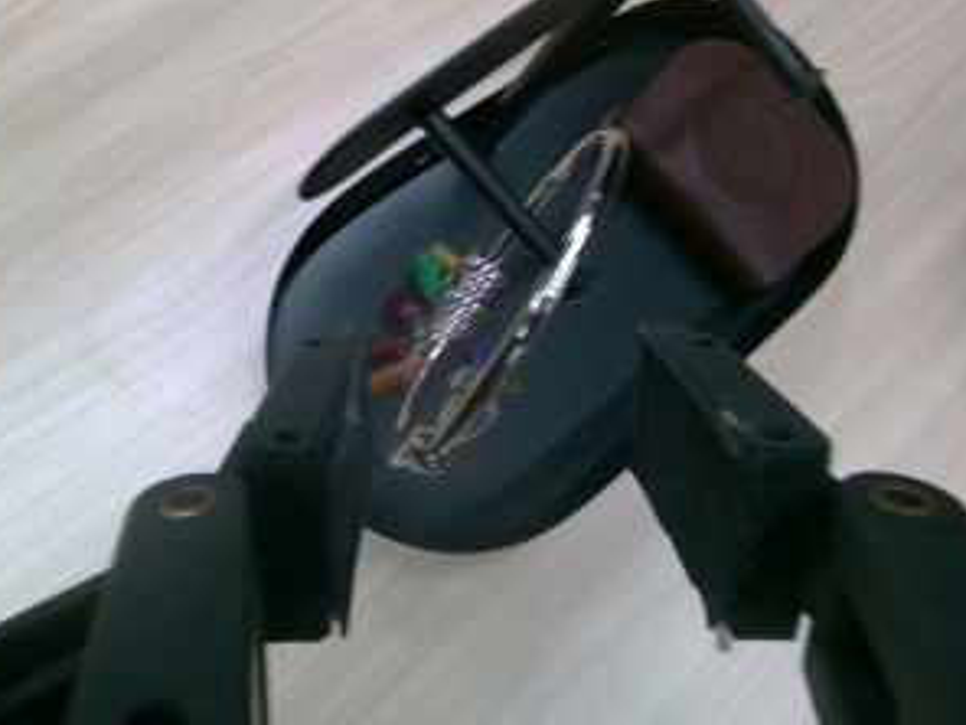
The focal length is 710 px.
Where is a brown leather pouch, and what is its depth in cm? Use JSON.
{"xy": [742, 151], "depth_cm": 31.3}
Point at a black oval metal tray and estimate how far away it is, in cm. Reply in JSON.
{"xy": [595, 432], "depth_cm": 30.7}
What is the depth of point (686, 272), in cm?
33.0
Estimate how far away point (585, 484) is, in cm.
30.0
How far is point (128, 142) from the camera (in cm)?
28.3
